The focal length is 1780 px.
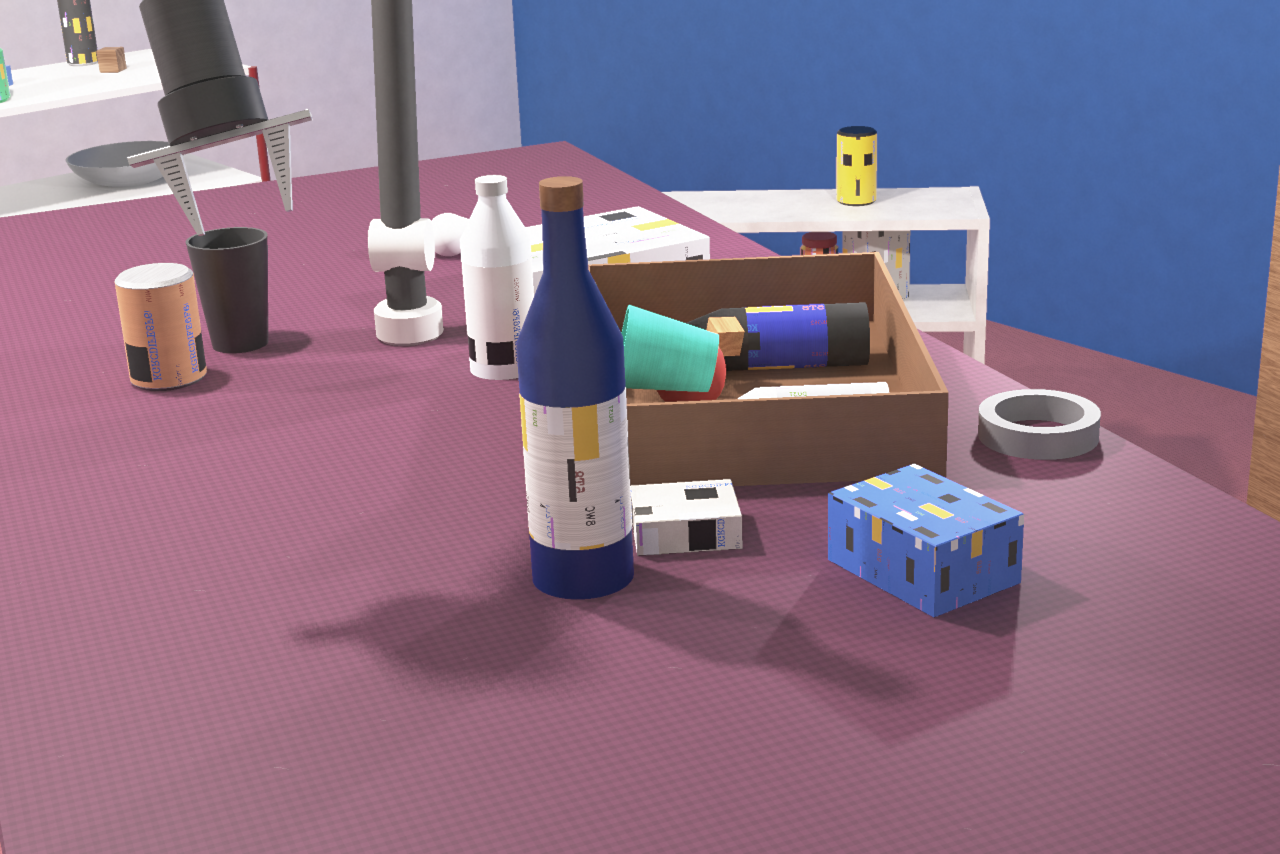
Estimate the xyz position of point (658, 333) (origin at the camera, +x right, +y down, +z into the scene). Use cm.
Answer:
(1.6, -8.0, 151.8)

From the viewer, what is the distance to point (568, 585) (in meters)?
1.288

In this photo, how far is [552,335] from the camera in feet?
4.013

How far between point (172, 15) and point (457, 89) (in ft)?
14.866

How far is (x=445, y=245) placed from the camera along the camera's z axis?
2.093m

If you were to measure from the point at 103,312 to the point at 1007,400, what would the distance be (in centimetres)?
101.1

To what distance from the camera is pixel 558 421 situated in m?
1.240

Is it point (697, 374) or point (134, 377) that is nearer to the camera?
point (697, 374)

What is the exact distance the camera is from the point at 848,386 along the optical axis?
1495 mm

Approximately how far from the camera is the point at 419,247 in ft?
5.872

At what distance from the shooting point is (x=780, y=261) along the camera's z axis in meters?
1.806

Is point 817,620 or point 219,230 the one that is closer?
point 817,620

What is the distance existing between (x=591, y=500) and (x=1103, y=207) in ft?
10.424

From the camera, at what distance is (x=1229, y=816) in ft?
3.325

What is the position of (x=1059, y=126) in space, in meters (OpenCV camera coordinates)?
(0.996, -0.713, 4.214)

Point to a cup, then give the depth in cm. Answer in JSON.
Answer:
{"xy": [232, 286], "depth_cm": 179.1}

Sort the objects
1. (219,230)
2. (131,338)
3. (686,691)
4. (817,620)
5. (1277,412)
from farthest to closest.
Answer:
1. (1277,412)
2. (219,230)
3. (131,338)
4. (817,620)
5. (686,691)

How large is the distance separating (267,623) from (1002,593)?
20.80 inches
